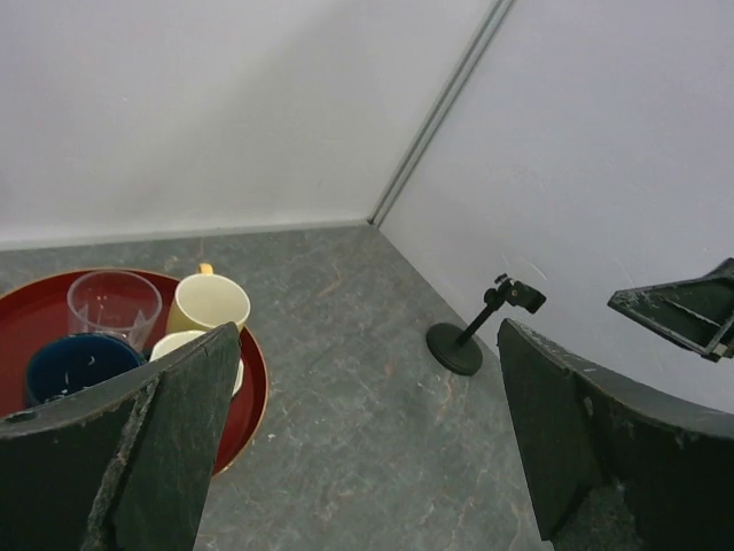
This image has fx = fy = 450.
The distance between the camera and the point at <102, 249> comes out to 60.6 centimetres.
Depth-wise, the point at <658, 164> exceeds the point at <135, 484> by 60.6 centimetres.
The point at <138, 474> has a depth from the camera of 8.6 centimetres.
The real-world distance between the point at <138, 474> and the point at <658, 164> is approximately 80.6 centimetres.
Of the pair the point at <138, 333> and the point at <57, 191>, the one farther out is the point at <57, 191>.
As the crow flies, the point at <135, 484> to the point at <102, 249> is 61.8 centimetres.
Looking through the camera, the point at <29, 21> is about 43.4 centimetres away.
